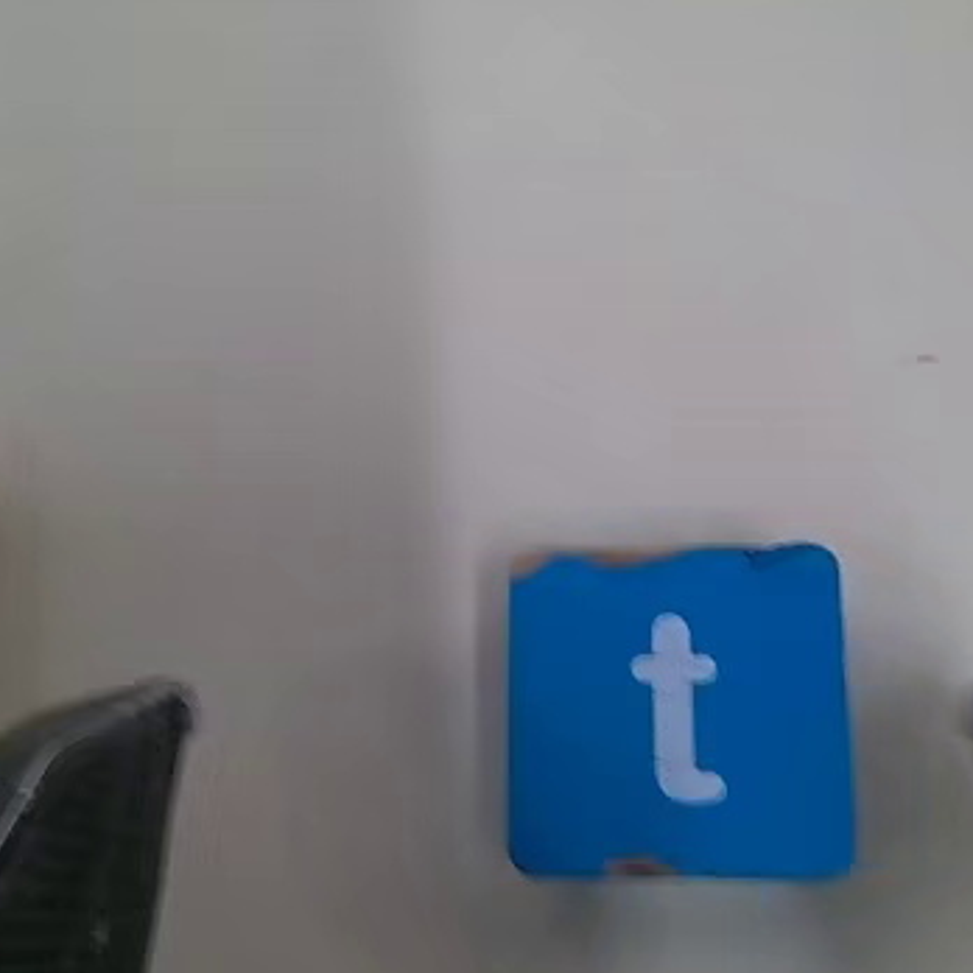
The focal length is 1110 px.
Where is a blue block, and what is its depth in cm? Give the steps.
Location: (680, 708)
Edge pixels: (510, 711), (845, 711)
Apparent size = 845 − 510 = 335 px
Real size ≈ 3.0 cm
Distance from the camera = focal length × real size / apparent size = 1110 × 3.0 / 335 = 9.9 cm
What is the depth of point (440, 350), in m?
0.119
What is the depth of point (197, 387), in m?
0.119
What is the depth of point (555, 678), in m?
0.100
